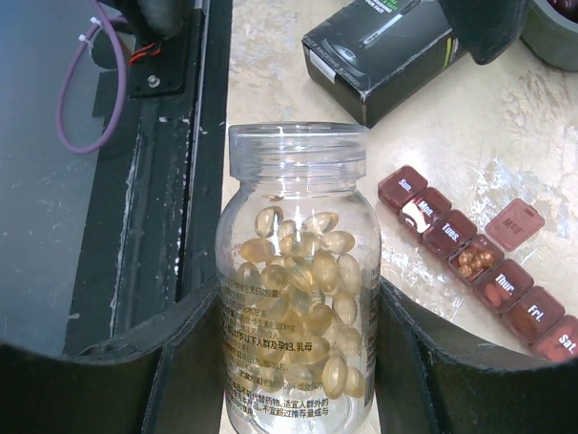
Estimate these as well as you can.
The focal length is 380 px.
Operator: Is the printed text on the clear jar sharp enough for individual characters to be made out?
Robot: Yes, many of the printed characters on the jar are legible.
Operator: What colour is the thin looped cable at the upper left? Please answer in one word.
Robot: Purple
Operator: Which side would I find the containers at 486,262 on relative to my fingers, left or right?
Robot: Right
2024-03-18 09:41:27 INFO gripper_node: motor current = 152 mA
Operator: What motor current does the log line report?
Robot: 152 mA
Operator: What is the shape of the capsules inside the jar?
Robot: The capsules are oval.
